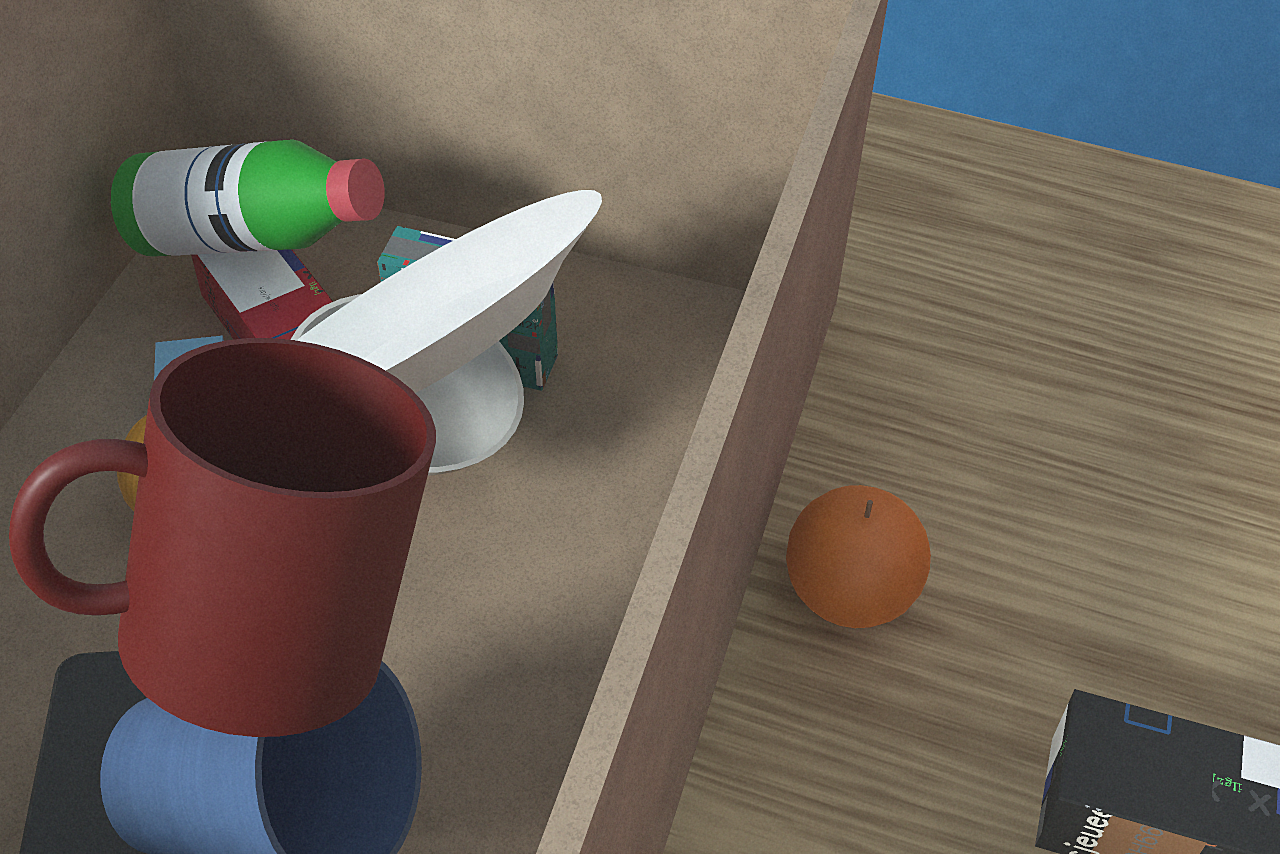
the plate @ (460,293)–the cup @ (304,782) distance - 23.9 cm
straight-line distance the surface at (82,230) to the mug @ (244,556) - 43.4 cm
range to the mug @ (244,556) - 46.1 cm
more distant of the bottle @ (239,198) / the cup @ (304,782) - the bottle
the surface at (910,46) vs the plate @ (460,293) nearer - the plate @ (460,293)
direct distance the bottle @ (239,198)–the surface at (479,851) - 33.7 cm
proximity winner the surface at (82,230) vs the surface at (479,851) - the surface at (479,851)
the surface at (297,818) distance from viewpoint - 58.8 cm
